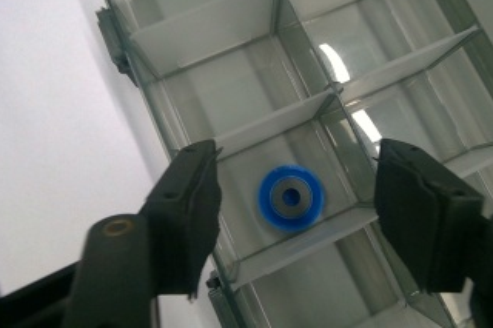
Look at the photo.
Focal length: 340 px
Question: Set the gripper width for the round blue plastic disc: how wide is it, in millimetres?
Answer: 29 millimetres

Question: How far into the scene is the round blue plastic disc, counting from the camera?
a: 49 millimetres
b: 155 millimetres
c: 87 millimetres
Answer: b

